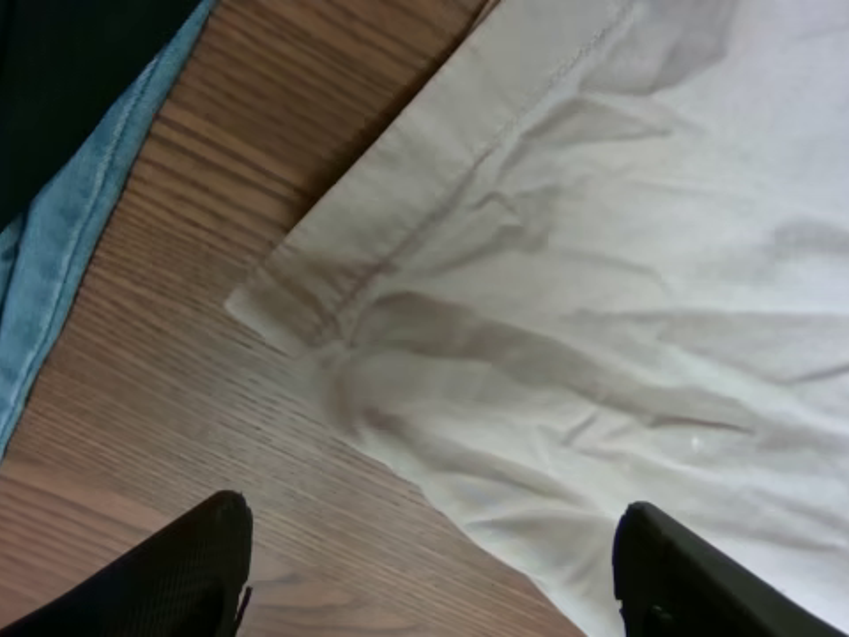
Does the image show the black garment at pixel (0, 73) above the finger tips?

Yes.

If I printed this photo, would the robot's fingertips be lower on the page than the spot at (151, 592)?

No.

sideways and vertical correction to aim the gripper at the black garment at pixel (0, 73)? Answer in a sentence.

To face the black garment at pixel (0, 73) head-on, the hand should translate 0.129 m to the left and 0.064 m up.

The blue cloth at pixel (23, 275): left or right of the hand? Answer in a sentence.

Horizontally, the blue cloth is offset from the gripper to the left.

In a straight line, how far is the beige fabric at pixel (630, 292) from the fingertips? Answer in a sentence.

The gap from the gripper tips to the beige fabric at pixel (630, 292) is around 0.133 m.

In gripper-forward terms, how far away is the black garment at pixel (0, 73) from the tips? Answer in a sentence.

Measured along the approach axis, the fingertips are short of the black garment at pixel (0, 73) by 0.113 m.

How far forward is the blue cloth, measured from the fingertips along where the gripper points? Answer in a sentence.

Counting only the direction the gripper points, the blue cloth is ahead of the jaw tips by 0.117 m.

